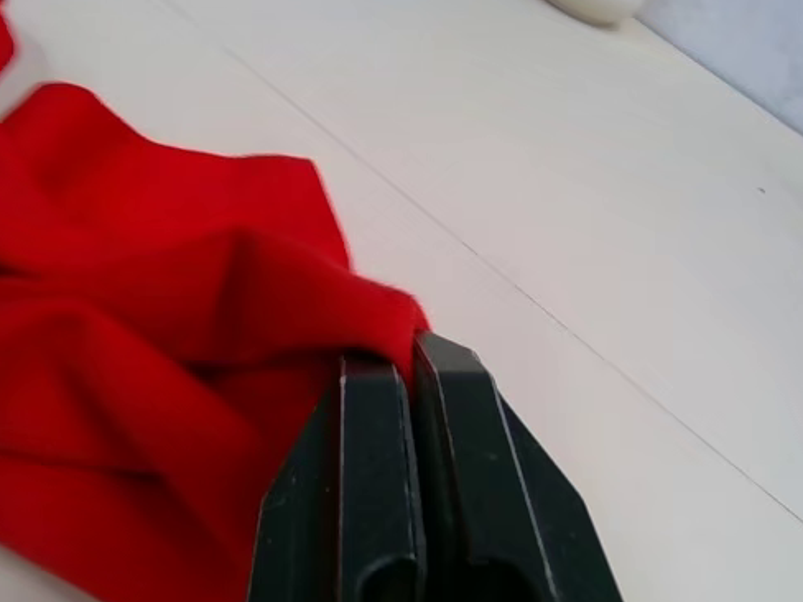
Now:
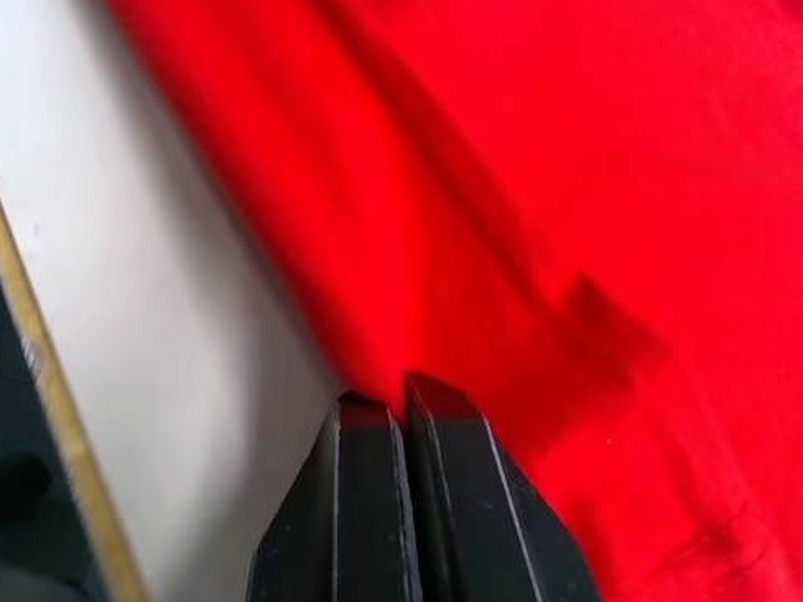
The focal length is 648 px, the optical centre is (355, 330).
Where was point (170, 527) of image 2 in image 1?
out of view
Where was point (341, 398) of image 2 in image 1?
on the gripper
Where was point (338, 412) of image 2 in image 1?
on the gripper
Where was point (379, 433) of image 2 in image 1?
on the gripper
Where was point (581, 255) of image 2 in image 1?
out of view
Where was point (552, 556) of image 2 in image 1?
on the gripper
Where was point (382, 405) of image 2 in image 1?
on the gripper
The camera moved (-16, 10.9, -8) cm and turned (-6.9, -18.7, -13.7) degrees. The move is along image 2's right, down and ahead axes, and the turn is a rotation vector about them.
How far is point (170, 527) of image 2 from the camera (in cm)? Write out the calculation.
In image 1: out of view, so can't triangulate
Depth by eye ≈ 9.2 cm
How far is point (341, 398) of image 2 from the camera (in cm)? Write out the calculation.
In image 1: it moves with the camera, so can't triangulate
Depth by eye ≈ 8.3 cm
